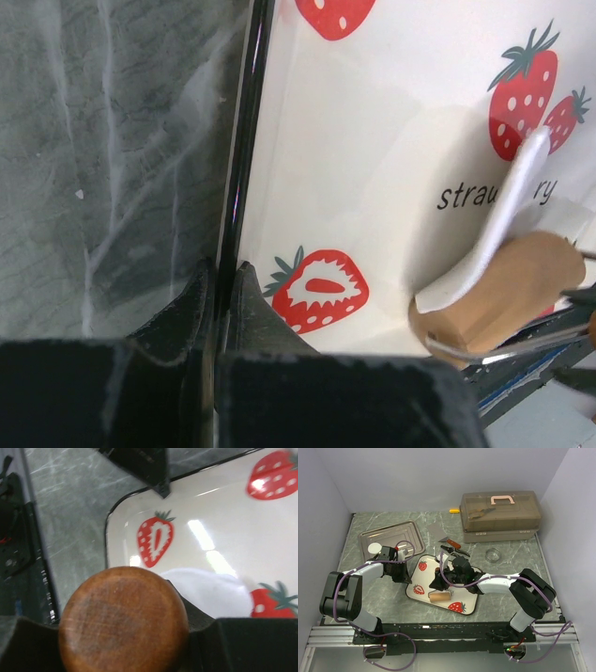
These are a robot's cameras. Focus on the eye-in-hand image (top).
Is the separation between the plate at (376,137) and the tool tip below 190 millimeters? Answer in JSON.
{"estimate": true}
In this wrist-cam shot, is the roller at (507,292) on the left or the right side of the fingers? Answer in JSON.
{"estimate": "right"}
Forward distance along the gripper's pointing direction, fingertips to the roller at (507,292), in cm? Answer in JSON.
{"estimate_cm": 2.6}
